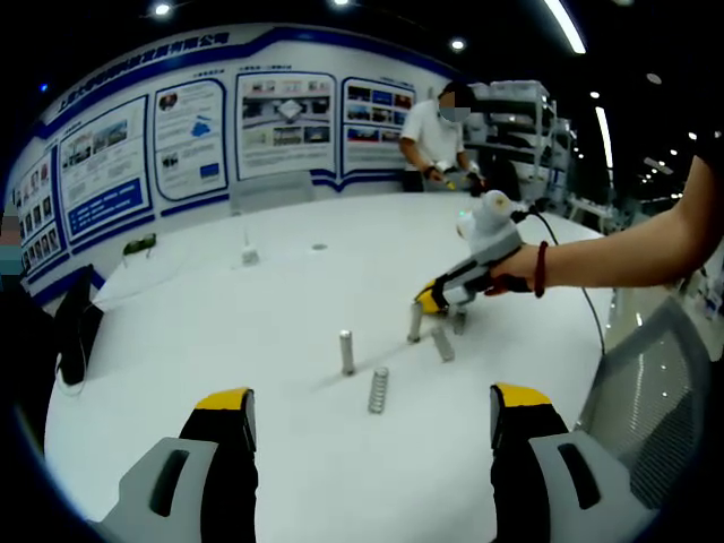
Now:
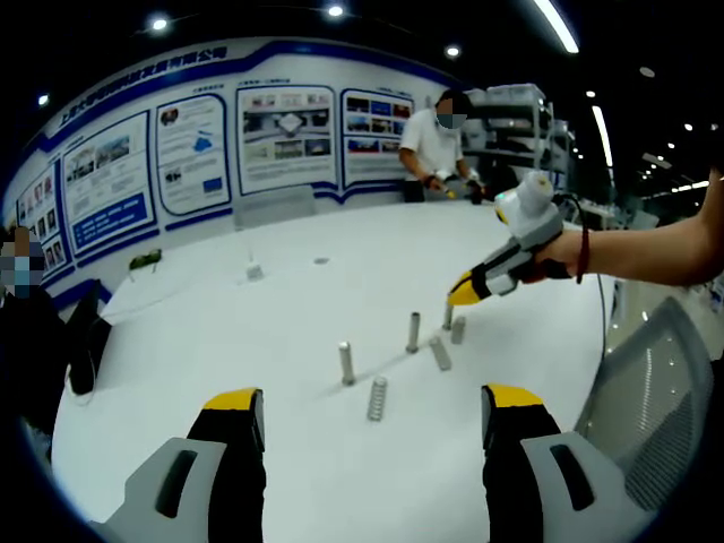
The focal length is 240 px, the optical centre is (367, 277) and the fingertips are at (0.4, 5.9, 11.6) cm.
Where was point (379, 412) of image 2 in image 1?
[381, 404]
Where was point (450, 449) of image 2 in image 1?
[453, 445]
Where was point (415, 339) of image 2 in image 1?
[417, 329]
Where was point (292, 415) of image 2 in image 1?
[289, 407]
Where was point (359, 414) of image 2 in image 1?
[359, 406]
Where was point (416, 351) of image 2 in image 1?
[418, 340]
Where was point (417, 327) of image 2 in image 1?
[419, 316]
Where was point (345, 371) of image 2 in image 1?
[345, 361]
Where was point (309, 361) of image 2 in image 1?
[307, 350]
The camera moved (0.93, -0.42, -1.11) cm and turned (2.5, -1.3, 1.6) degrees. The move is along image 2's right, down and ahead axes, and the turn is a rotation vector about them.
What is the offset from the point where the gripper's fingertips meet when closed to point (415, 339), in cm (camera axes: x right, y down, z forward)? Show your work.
In image 1: (417, 329)
Lens distortion: small
With the camera's turn undone = (417, 329) rotated by (-2.5, 1.3, -1.6) degrees = (425, 339)
Parallax in x = 425 - 415 = 10 px
Pixels from centre = 425 - 367 = 58 px
Depth = (focal length * move right - pixels from centre * move ahead) / parallax = (240 * 0.93 - 58 * (-1.11)) / 10 = (223.2 - (-64.38)) / 10 = 287.58 / 10 = 28.8 cm
Right of the camera ≈ 5.9 cm
Down from the camera ≈ 7.8 cm
From the fingertips = (right, down, depth) - fingertips = (5.9, 7.8, 28.8) - (0.4, 5.9, 11.6) = (5.5, 1.9, 17.2) cm
Would closing now pinch that exact spot? no
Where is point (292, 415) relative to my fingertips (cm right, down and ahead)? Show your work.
In image 1: (289, 407)
Lens distortion: too large to triangulate
Depth ≈ 21.5 cm
Right of the camera ≈ -8.0 cm
Down from the camera ≈ 14.6 cm
From the fingertips = (right, down, depth) - fingertips = (-8.0, 14.6, 21.5) - (0.4, 5.9, 11.6) = (-8.4, 8.7, 9.9) cm
Would closing now pinch that exact spot? no
